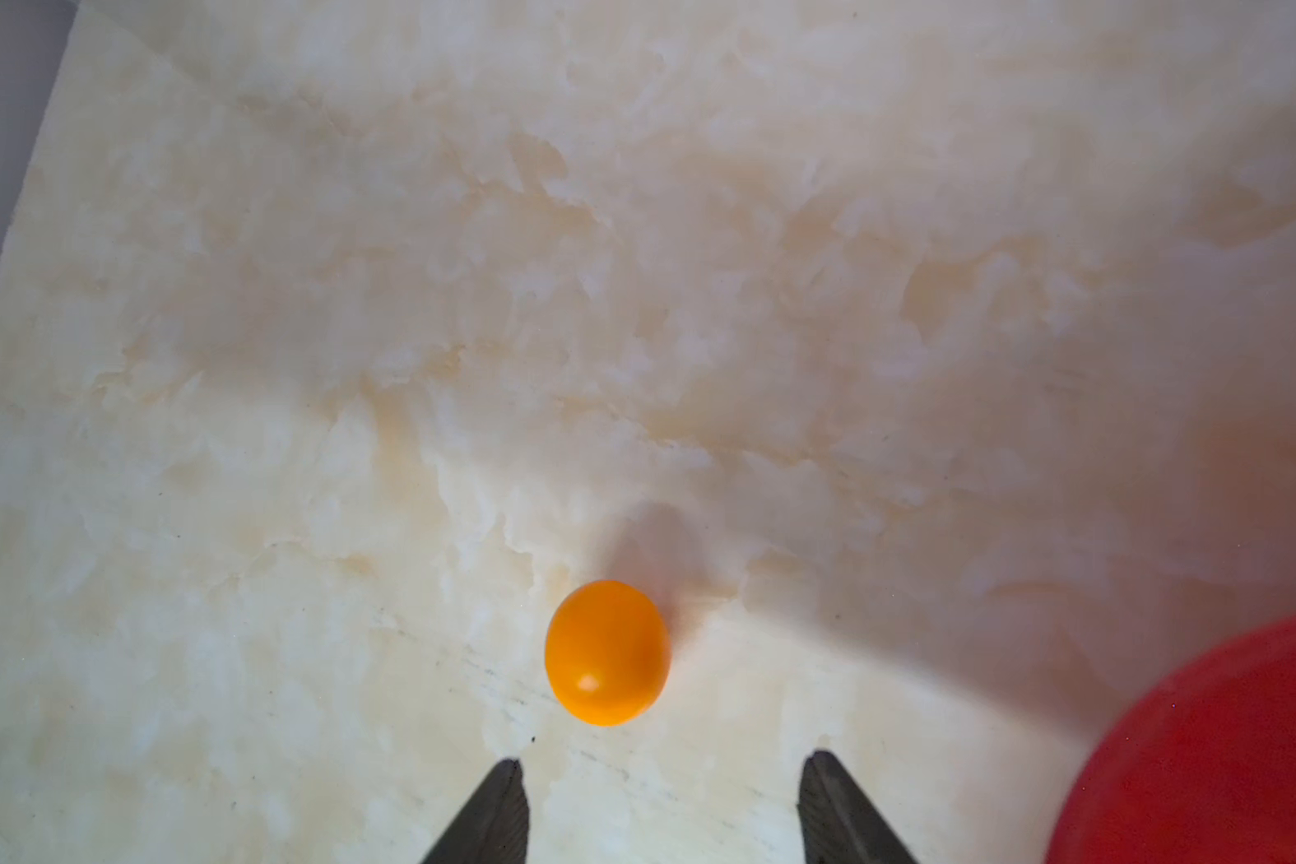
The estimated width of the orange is 3 centimetres.
